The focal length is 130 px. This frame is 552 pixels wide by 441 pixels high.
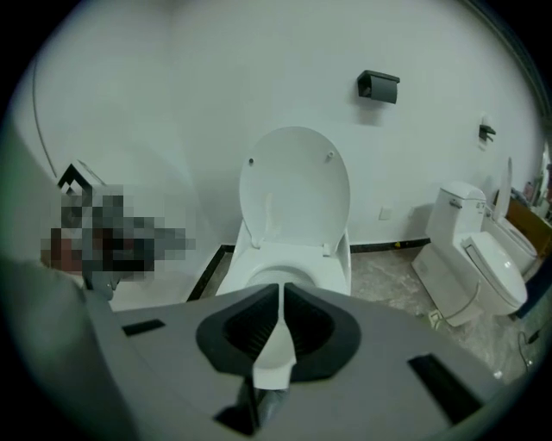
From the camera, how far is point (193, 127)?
584mm

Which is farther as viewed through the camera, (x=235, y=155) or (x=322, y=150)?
(x=235, y=155)

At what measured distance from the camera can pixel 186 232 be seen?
747mm

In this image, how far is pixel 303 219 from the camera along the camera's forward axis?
16.84 inches

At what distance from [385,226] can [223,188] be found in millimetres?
1119

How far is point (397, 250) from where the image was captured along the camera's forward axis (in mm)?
848

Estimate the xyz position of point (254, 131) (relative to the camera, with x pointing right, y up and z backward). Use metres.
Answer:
(-0.135, 0.445, -0.585)

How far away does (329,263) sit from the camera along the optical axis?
37.8 cm

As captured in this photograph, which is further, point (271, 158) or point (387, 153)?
point (387, 153)

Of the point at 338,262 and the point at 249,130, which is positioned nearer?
the point at 338,262

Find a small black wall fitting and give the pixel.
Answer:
(378,86)

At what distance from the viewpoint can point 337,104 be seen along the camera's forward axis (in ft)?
1.521

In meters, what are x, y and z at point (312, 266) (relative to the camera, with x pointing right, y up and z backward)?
(0.099, -0.149, -0.383)

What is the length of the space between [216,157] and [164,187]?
0.343m

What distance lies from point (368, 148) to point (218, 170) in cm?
84.6

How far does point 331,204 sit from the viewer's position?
0.377 meters

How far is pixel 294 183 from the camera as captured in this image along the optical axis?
15.68 inches

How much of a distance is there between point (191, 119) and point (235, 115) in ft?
0.937
